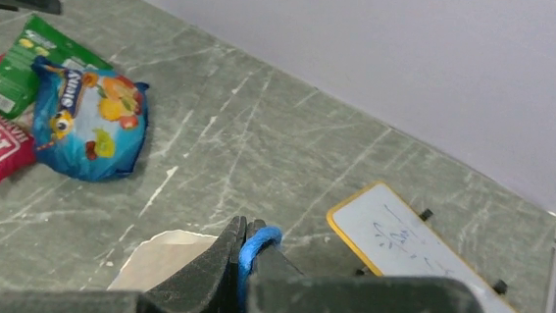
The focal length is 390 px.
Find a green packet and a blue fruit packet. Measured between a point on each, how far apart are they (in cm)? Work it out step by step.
Green packet: pixel (11, 88), depth ≈ 54.9 cm
Blue fruit packet: pixel (89, 127), depth ≈ 55.6 cm
Gap across the image ≈ 12.4 cm
Depth gap = 55.6 - 54.9 = 0.7 cm
Total distance = √(gap across the image² + depth gap²) = √(12.4² + 0.7²) = 12.4 cm
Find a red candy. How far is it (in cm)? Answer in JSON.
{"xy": [2, 147], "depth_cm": 54.3}
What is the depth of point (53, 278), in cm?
51.3
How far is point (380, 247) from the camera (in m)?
0.473
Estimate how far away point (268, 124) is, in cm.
66.9
